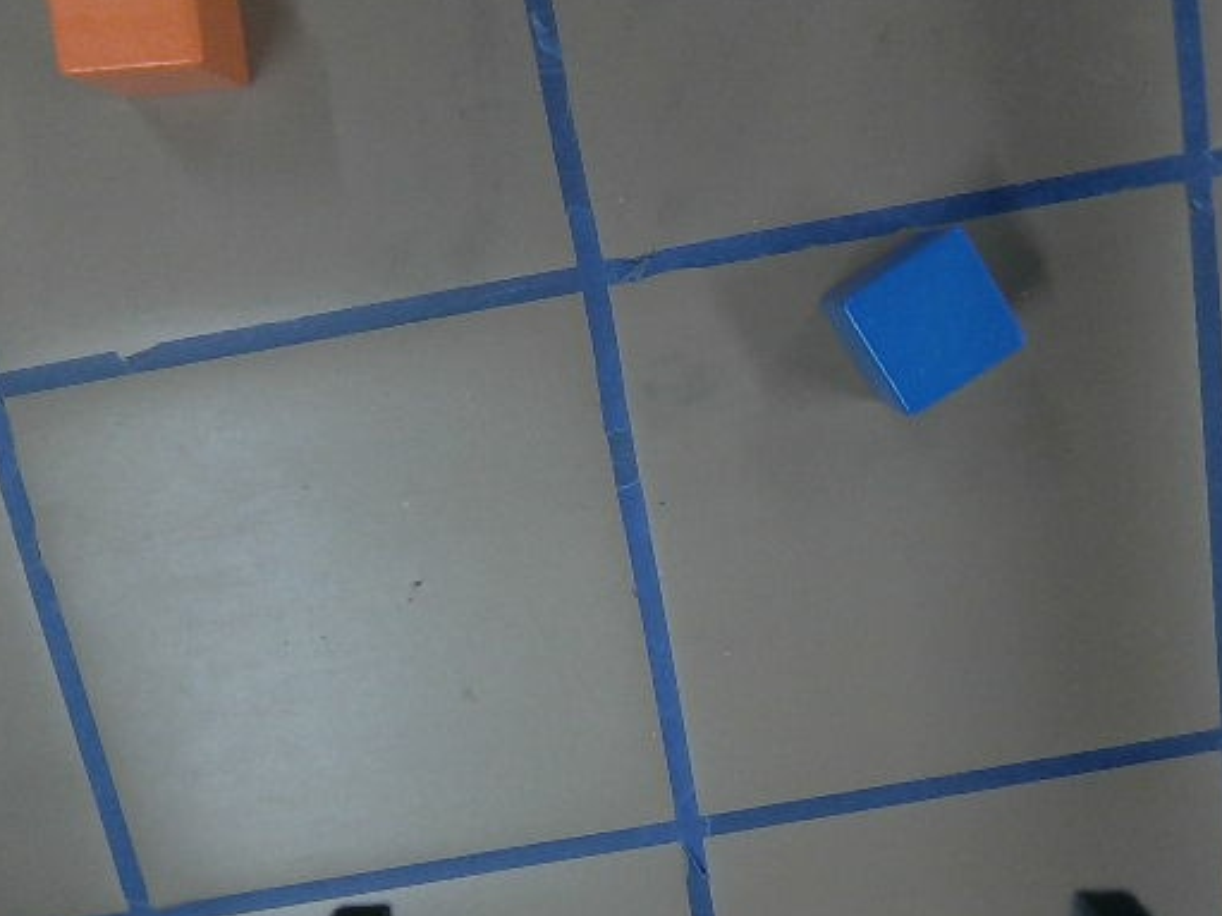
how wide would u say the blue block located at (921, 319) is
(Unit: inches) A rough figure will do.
2 inches
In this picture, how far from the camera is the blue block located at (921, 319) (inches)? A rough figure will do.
15 inches
